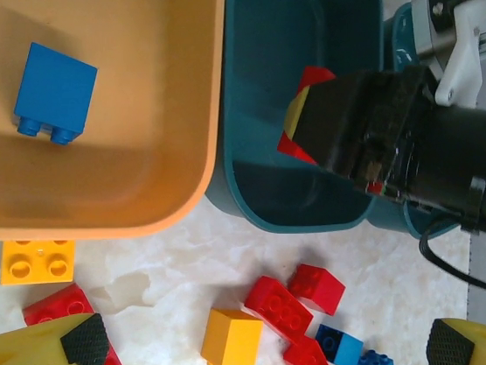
In this image, how far are the gripper's fingertips from the orange bin seen at x=139, y=187?
A: 0.045 meters B: 0.170 meters C: 0.088 meters
Answer: B
